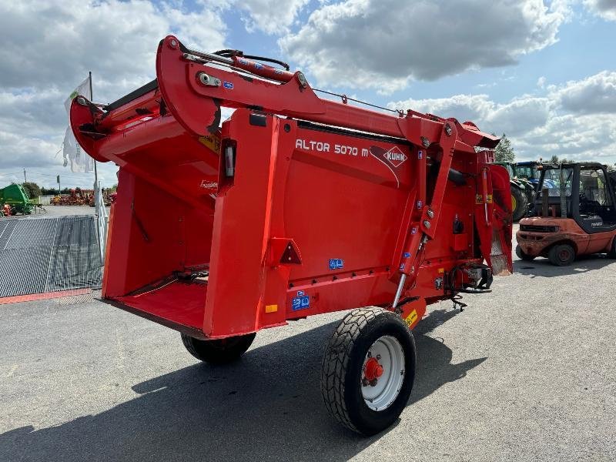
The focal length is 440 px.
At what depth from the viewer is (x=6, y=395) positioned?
4.24 meters

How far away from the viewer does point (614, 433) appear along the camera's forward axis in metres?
3.22

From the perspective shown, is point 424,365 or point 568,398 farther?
point 424,365

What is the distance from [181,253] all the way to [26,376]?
207 cm

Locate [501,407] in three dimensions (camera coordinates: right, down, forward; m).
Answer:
(1.60, 1.46, 3.68)

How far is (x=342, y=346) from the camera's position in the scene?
3.18 metres

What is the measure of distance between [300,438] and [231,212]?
1.78 m

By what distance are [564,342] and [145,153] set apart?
16.4ft

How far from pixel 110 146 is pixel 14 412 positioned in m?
2.48

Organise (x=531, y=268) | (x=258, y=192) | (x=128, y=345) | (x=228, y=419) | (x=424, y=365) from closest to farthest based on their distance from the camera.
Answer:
(x=258, y=192) < (x=228, y=419) < (x=424, y=365) < (x=128, y=345) < (x=531, y=268)

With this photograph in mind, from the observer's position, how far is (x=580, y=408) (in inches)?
142

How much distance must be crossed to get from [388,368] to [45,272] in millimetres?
7564

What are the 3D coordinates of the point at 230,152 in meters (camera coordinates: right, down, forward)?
(-0.51, -0.51, 2.91)

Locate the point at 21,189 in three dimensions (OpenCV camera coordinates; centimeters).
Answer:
(-2142, -314, 3331)

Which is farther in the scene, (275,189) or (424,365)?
(424,365)

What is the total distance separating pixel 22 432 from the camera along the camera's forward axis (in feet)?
11.6

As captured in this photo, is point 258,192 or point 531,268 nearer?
point 258,192

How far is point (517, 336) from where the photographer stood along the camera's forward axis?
5.45 metres

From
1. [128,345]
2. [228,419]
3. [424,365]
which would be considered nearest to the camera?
[228,419]

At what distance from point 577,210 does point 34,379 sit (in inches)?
427

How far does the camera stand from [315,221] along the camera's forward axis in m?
3.50

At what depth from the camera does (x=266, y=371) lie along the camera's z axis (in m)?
4.63

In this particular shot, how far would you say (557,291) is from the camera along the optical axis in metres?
7.69
